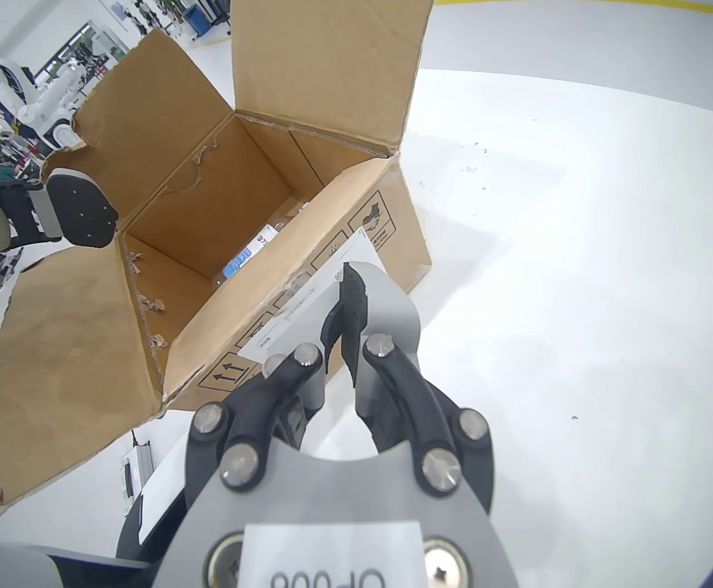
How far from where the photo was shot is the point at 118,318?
232 millimetres

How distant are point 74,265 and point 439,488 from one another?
398mm

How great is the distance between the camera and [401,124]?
174mm

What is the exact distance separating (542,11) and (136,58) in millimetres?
2190

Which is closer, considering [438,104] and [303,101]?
[303,101]

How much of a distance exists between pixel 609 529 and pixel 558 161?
1.152 ft

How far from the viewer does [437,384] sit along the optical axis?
25.6cm

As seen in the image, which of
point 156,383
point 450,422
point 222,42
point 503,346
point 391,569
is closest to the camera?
point 391,569

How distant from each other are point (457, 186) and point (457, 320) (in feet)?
0.594

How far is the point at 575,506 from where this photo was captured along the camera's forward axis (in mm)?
178

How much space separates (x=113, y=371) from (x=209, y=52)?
223.46 inches

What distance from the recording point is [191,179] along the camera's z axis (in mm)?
372

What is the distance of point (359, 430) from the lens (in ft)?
0.879

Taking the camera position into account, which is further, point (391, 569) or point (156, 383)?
point (156, 383)

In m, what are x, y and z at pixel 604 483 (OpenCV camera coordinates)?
(0.191, 0.148, 0.176)

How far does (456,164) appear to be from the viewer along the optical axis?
1.166 feet

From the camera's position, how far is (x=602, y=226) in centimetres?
24.8

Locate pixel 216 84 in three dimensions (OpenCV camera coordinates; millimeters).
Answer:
(-1520, -2313, 2960)

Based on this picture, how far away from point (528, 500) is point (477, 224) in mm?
264

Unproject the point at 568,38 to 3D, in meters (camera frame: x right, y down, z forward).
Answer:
(1.126, -1.252, 1.189)

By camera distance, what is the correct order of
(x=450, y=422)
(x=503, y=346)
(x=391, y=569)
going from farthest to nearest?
(x=503, y=346) → (x=450, y=422) → (x=391, y=569)

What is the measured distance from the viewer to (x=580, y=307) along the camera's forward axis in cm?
23.0

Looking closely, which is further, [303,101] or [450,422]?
[303,101]
